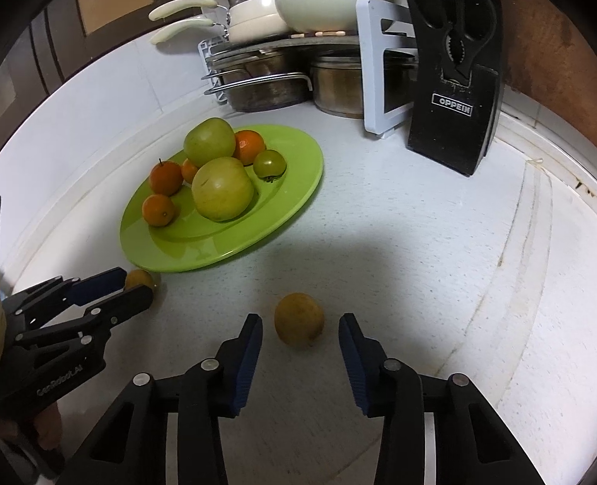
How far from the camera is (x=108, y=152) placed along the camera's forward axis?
1.150 feet

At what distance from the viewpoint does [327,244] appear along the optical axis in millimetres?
168

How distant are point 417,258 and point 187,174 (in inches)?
8.83

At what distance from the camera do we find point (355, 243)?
0.17m

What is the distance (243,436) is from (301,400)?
0.130 ft

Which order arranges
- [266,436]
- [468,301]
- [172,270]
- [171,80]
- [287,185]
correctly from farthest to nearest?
[171,80]
[287,185]
[172,270]
[468,301]
[266,436]

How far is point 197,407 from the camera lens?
0.05 m

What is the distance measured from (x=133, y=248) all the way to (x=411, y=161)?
0.28m

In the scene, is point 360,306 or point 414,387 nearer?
point 414,387

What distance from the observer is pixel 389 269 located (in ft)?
0.48

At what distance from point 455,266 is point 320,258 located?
0.10 metres

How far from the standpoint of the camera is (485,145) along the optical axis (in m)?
0.18

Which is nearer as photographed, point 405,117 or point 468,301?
point 468,301

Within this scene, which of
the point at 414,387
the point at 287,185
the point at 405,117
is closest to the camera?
the point at 414,387

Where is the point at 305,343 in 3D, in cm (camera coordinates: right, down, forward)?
(0.4, 5.2, 11.5)

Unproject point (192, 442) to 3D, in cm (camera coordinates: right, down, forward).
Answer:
(-2.7, 5.0, 3.9)

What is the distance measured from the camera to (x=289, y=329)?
11.4 centimetres

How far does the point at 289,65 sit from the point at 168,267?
0.35 meters

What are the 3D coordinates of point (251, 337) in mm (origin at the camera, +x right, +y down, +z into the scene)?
(-20, 40, 93)

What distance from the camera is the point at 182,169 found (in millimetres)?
223

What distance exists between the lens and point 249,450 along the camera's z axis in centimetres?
8.9

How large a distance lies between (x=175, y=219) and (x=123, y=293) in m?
0.10

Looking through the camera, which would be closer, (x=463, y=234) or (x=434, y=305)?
(x=434, y=305)
